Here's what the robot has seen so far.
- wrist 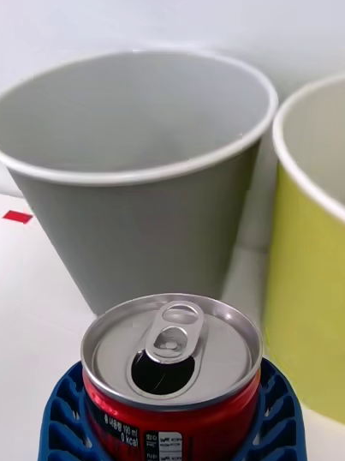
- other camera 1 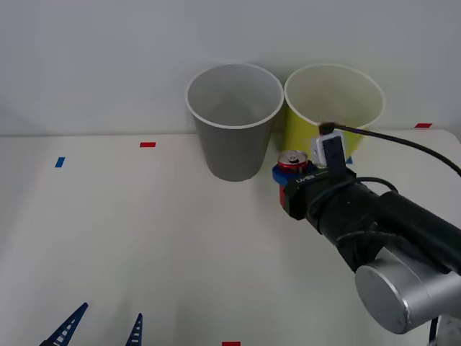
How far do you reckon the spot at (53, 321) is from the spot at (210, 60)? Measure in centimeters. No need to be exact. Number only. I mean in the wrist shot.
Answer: 31
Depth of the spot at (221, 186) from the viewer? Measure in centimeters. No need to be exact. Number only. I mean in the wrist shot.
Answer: 20
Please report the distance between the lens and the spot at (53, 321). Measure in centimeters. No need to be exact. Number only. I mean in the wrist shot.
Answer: 37
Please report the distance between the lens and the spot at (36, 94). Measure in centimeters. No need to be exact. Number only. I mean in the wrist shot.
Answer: 28
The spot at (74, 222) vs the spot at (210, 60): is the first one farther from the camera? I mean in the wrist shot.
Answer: No
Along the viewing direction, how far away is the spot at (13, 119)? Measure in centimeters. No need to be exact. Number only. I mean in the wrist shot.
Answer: 26
